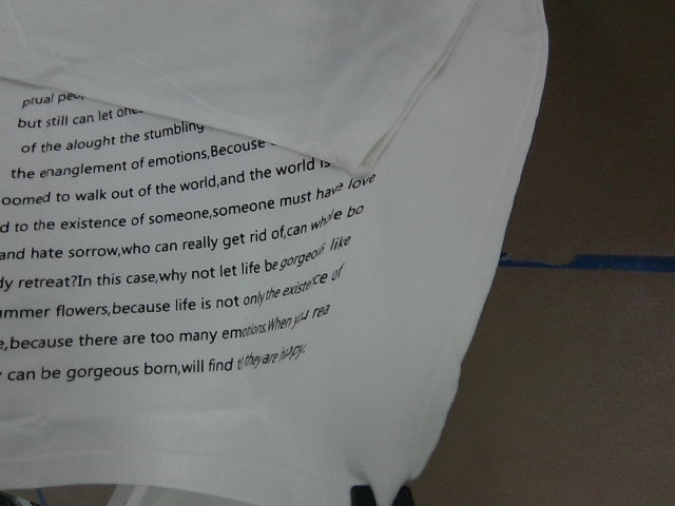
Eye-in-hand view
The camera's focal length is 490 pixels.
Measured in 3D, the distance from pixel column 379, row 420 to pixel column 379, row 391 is 0.6 inches.
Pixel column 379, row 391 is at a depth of 11.1 inches.
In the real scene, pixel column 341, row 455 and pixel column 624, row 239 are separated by 8.1 inches, point to point.
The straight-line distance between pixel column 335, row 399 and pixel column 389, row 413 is 1.3 inches.
